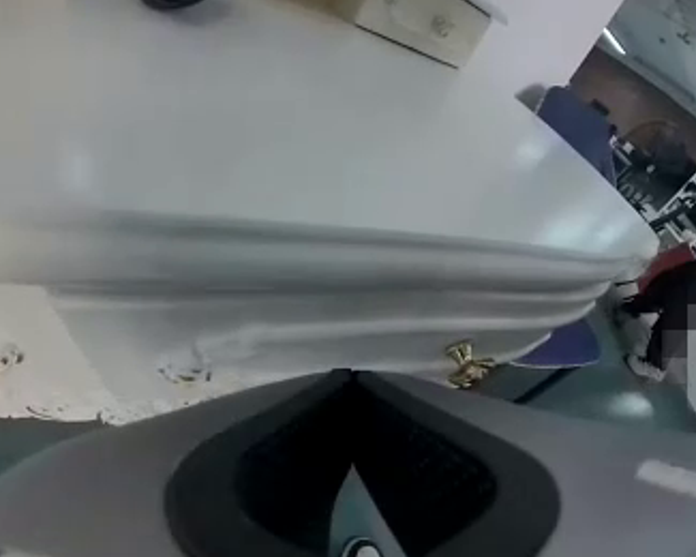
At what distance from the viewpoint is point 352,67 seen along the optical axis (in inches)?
6.89

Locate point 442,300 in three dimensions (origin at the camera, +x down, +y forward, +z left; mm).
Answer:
(9, 125, -37)

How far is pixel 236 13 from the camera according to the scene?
0.162 metres

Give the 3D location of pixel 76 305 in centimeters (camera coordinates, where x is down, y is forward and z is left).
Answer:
(1.1, 7.7, 7.7)

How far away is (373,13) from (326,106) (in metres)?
0.237

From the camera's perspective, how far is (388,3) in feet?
0.833

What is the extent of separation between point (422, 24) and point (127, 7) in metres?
0.293

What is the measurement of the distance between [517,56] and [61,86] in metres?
0.734

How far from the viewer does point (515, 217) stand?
0.136 metres

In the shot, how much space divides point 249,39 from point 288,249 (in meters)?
0.139

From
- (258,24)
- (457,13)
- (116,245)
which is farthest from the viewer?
(457,13)

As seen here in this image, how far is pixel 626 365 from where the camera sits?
4.756ft

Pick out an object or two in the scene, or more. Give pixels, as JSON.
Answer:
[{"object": "drawer", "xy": [84, 348]}]

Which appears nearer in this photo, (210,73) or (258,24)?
(210,73)

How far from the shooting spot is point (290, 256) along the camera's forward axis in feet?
0.260

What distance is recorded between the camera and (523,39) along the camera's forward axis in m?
0.482

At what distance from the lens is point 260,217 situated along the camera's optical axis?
0.074 metres

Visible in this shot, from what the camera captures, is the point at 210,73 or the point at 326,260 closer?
the point at 326,260
